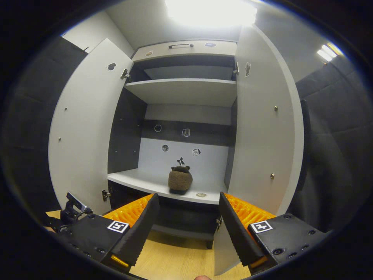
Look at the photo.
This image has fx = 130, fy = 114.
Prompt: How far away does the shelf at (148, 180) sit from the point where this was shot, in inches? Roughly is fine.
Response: Close to 19 inches.

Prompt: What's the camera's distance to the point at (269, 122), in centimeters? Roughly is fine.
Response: 15 centimeters or so.

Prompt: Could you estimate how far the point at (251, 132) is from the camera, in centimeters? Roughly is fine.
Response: 22 centimeters, roughly.

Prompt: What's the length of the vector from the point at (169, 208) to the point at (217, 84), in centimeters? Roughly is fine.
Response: About 66 centimeters, straight-line.

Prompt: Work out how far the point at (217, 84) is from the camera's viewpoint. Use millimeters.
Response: 411 millimeters from the camera.

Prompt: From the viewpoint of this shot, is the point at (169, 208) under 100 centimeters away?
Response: Yes.

